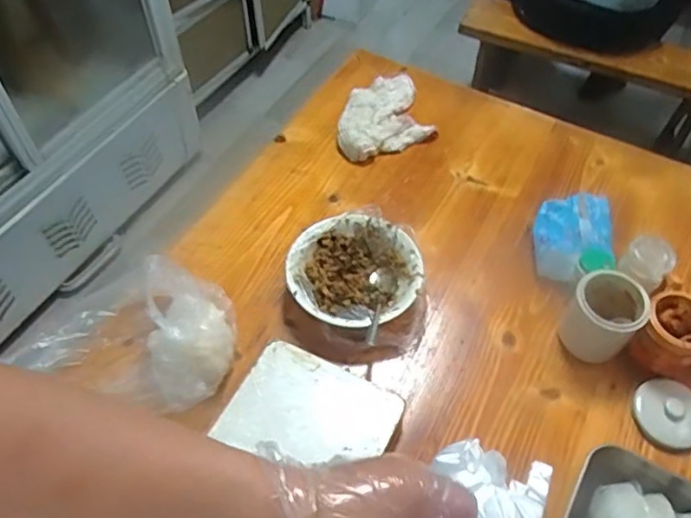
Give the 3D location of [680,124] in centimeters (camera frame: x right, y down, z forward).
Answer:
(100.3, -40.4, 174.0)

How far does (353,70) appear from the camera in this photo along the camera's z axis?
105.4 centimetres

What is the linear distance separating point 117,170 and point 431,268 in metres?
0.961

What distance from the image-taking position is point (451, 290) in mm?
826

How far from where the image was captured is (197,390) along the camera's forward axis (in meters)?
0.681

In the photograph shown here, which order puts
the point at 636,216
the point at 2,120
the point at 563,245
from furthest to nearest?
the point at 2,120, the point at 636,216, the point at 563,245

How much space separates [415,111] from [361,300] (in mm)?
414

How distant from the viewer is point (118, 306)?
0.753m

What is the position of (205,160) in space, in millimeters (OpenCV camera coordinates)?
(-448, -316, 1975)

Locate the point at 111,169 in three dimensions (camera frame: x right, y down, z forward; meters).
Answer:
(-0.553, -0.213, 1.477)

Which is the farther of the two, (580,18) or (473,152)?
(580,18)

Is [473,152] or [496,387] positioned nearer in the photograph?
[496,387]

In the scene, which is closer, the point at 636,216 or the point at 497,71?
the point at 636,216

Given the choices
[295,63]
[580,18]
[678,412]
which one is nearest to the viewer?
[678,412]

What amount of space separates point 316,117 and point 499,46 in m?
1.068

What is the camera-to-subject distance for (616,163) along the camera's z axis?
98.0cm

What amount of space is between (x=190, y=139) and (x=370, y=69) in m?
0.816

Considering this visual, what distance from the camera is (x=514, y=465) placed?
0.674 m

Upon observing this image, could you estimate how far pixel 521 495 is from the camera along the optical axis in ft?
2.137

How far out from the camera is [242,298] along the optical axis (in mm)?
806

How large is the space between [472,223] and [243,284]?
346mm

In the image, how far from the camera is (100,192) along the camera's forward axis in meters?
1.488

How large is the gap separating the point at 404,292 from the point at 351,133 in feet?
1.053
